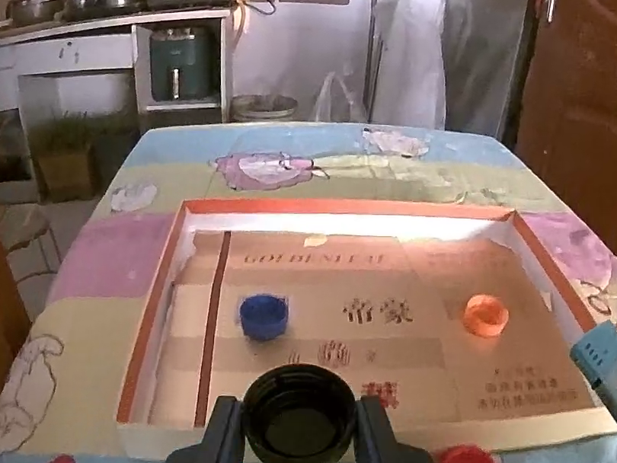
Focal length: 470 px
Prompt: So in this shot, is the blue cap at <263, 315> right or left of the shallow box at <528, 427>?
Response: left

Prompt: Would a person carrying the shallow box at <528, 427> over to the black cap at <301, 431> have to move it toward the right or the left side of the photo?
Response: left

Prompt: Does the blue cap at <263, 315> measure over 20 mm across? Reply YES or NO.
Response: YES

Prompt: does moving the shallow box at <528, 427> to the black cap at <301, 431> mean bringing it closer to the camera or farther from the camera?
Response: closer

